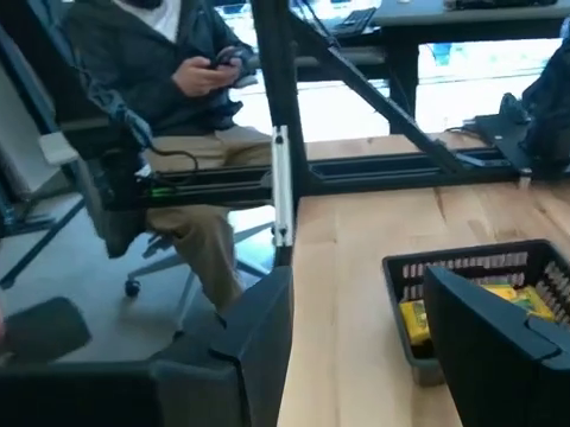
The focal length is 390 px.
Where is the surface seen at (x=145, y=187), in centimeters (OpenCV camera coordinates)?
(-20.3, -3.8, 59.4)

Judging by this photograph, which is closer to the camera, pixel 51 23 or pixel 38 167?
pixel 51 23

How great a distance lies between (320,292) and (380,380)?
113mm

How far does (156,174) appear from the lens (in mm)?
612

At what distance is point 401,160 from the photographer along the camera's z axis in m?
0.554

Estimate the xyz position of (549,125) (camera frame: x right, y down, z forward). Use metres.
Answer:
(0.347, -0.116, 0.465)

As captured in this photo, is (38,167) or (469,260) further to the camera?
(38,167)

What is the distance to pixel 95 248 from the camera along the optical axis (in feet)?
6.690

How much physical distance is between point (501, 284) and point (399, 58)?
0.774 metres

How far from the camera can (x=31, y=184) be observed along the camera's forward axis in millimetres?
2638

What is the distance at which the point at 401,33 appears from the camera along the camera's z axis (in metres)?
0.915

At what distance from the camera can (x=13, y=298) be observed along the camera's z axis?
71.84 inches

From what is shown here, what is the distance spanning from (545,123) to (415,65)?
0.535 m

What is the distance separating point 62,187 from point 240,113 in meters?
1.872

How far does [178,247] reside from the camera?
43.62 inches

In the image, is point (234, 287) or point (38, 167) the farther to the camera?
point (38, 167)

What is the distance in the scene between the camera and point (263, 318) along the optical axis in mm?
73
